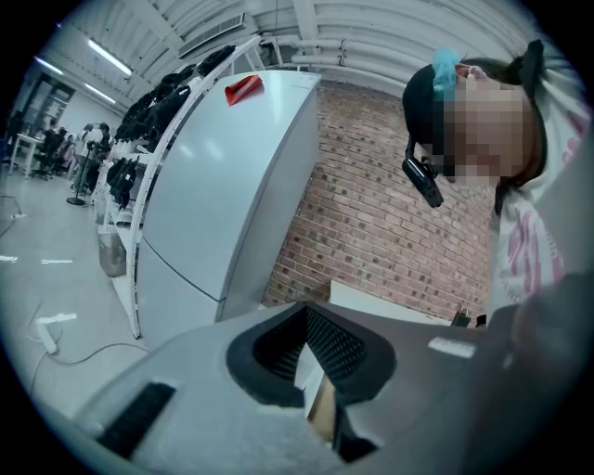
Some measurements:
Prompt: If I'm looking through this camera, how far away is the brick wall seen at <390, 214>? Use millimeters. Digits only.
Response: 848

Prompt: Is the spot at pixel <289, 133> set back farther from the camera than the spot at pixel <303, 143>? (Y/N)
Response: N

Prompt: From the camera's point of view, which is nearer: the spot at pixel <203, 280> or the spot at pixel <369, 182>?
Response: spot at pixel <203, 280>

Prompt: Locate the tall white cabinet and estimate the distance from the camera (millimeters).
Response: <219, 186>, 364 millimetres

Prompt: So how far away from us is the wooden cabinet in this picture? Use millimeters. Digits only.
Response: No wooden cabinet in this image

